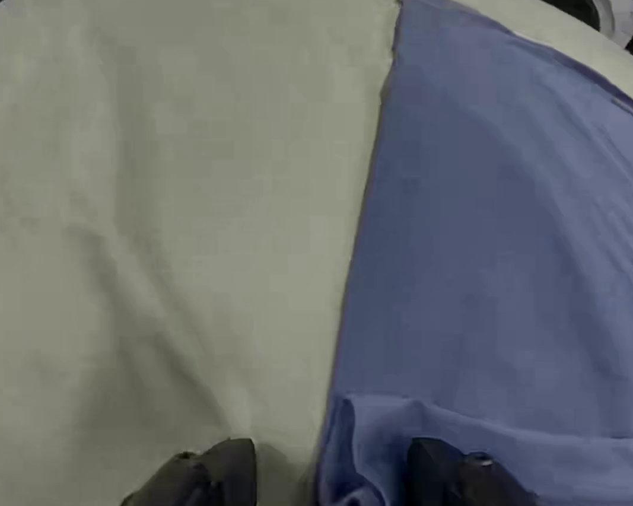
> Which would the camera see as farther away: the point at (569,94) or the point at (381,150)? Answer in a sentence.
Looking at the point at (569,94) and the point at (381,150), the one further back is the point at (569,94).
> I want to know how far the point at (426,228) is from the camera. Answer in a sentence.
The distance from the camera to the point at (426,228) comes out to 7.0 in.
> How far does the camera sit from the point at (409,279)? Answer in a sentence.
The distance between the lens and the point at (409,279) is 6.5 in.
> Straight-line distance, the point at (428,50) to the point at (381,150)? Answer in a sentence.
Measured in 3D, the distance from the point at (428,50) to the point at (381,150) is 5.3 in.
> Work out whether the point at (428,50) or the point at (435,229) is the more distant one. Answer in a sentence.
Depth comparison of the point at (428,50) and the point at (435,229): the farther is the point at (428,50).
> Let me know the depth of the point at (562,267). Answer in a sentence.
The scene depth at the point at (562,267) is 6.9 in.
